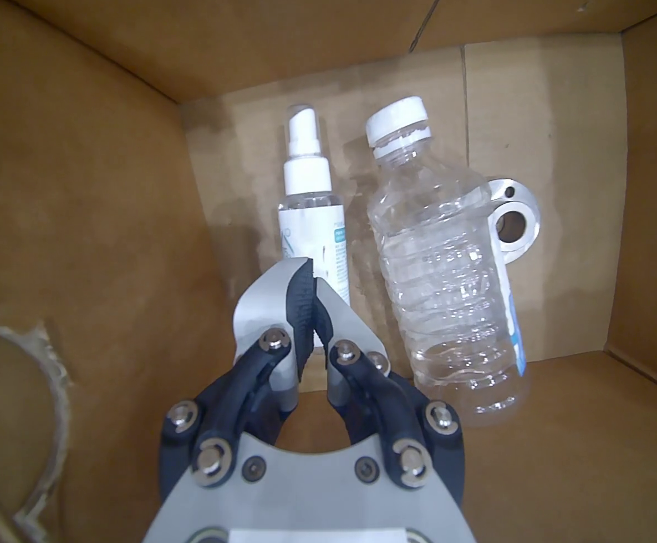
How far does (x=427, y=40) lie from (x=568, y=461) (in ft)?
0.76

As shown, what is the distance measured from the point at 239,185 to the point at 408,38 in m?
0.13

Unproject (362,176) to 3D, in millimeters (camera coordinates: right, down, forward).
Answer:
(22, -61, 174)

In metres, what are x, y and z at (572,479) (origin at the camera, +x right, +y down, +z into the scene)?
(0.116, 0.097, 0.114)

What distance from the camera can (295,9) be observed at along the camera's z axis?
0.10 meters

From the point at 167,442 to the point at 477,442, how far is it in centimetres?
16.4

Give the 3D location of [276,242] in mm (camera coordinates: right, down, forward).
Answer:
(-35, -20, 182)

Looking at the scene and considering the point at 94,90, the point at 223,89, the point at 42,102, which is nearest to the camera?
the point at 42,102

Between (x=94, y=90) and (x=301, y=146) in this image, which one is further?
(x=301, y=146)

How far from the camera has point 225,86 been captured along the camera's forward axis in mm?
149

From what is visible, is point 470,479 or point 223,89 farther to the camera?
point 223,89

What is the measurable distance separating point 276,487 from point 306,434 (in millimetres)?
145

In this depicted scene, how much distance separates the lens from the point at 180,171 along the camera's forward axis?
0.500 ft

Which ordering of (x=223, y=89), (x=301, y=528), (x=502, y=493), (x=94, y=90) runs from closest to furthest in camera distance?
(x=301, y=528) < (x=94, y=90) < (x=502, y=493) < (x=223, y=89)

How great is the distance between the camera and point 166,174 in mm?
139

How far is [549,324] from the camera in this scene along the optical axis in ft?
0.64

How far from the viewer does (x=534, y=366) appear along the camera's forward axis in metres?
0.20

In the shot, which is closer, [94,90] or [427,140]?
[94,90]

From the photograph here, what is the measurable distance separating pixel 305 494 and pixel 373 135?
0.14 metres

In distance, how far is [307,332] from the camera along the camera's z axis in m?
0.12

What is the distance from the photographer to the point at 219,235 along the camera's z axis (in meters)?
0.18

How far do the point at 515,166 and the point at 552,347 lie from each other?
13.6 centimetres

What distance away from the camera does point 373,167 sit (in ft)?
0.57
